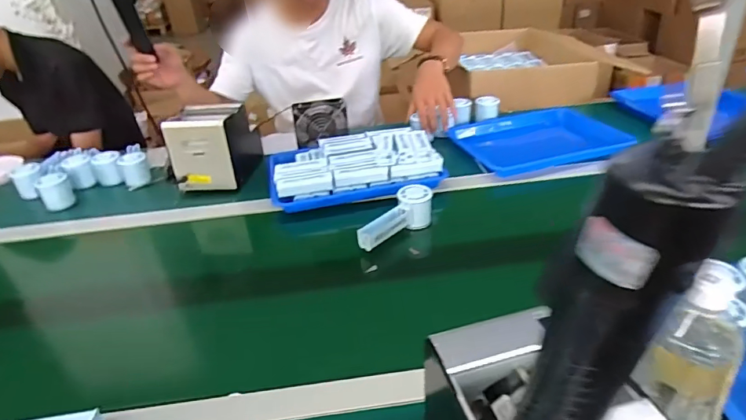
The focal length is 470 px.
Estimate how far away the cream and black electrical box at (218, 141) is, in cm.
95.5
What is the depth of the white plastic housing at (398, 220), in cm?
75.5
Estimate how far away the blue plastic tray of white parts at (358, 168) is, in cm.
92.9
